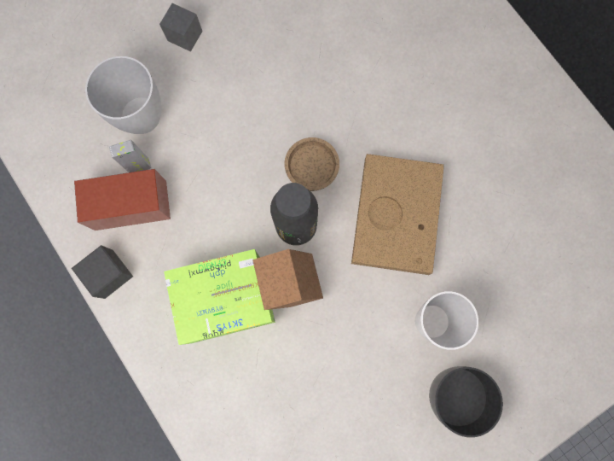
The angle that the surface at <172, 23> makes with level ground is 0°.
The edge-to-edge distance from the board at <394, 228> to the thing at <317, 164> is 2.6 centimetres.
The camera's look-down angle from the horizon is 80°.
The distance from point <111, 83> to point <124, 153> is 8.9 centimetres.
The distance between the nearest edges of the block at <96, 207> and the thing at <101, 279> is 2.4 centimetres.
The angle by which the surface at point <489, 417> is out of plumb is 3°.
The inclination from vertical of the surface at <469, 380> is 90°.
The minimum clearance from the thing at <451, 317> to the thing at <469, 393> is 2.3 centimetres.
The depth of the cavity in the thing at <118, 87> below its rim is 6.9 centimetres.
